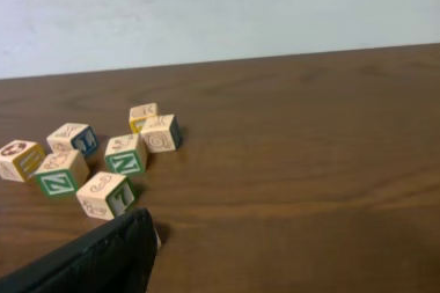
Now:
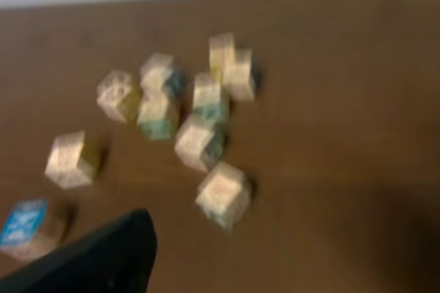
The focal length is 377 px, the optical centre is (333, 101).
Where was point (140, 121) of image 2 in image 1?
[39, 171]
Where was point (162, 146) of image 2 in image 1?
[65, 200]
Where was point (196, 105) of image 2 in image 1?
[108, 155]
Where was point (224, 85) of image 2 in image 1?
[142, 136]
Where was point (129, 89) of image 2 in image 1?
[31, 145]
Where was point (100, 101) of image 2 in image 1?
out of view
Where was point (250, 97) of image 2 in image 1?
[171, 147]
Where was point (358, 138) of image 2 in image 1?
[281, 175]
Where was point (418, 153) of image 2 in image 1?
[341, 183]
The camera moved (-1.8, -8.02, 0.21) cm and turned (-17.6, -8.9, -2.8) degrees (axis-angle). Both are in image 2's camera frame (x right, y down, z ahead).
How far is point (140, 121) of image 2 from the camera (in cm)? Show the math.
In image 1: (39, 171)
Lens distortion: small
With the camera's turn undone = (39, 171) rotated by (17.6, 8.9, 2.8) degrees = (124, 41)
Disparity in y = 41 − 121 = -80 px
Pixels from centre = 41 − 101 = -60 px
Depth = (focal length × move down − pixels from centre × move ahead) ÷ disparity = (377 × (-8.02) − (-60) × 0.21) ÷ (-80) = (-3023.54 − (-12.6)) ÷ (-80) = -3010.94 ÷ (-80) = 37.6 cm
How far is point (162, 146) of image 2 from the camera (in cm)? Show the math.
In image 1: (65, 200)
Lens distortion: small
With the camera's turn undone = (65, 200) rotated by (17.6, 8.9, 2.8) degrees = (149, 68)
Disparity in y = 68 − 146 = -78 px
Pixels from centre = 68 − 101 = -33 px
Depth = (focal length × move down − pixels from centre × move ahead) ÷ disparity = (377 × (-8.02) − (-33) × 0.21) ÷ (-78) = (-3023.54 − (-6.93)) ÷ (-78) = -3016.61 ÷ (-78) = 38.7 cm
